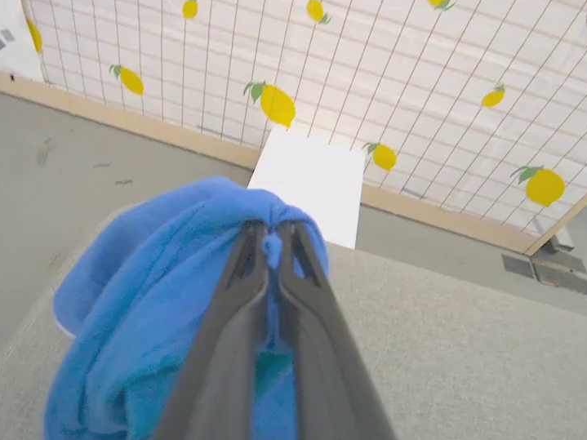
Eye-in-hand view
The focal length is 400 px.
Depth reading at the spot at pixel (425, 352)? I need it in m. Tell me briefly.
Roughly 0.375m.
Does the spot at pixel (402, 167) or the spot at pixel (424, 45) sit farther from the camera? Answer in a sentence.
The spot at pixel (402, 167) is farther.
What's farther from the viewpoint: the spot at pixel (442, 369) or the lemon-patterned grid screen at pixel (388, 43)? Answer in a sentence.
The lemon-patterned grid screen at pixel (388, 43), it's more distant.
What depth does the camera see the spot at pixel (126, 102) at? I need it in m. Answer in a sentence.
It's about 0.923m away.
